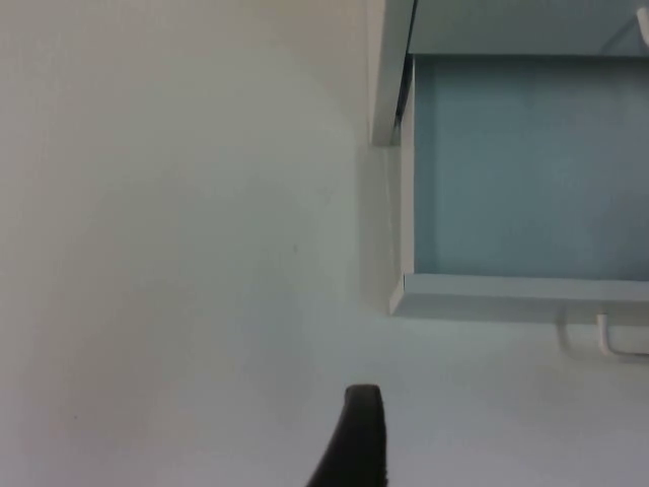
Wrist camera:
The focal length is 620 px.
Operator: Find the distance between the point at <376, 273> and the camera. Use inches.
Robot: 16.8 in.
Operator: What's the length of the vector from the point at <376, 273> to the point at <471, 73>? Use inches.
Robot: 6.3 in.
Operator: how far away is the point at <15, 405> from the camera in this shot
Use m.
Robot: 0.391 m.
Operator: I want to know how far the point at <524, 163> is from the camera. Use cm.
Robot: 42.9 cm.
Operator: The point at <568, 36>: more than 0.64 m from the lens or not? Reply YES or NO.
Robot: NO.
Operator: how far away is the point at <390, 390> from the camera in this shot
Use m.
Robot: 0.395 m.
